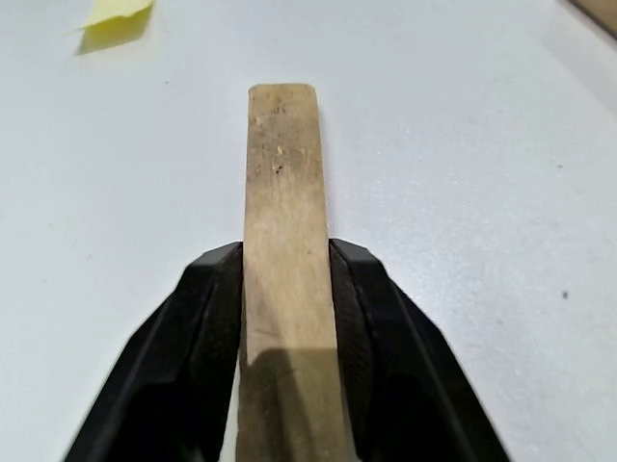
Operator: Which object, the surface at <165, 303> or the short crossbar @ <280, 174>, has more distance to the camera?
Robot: The short crossbar @ <280, 174>.
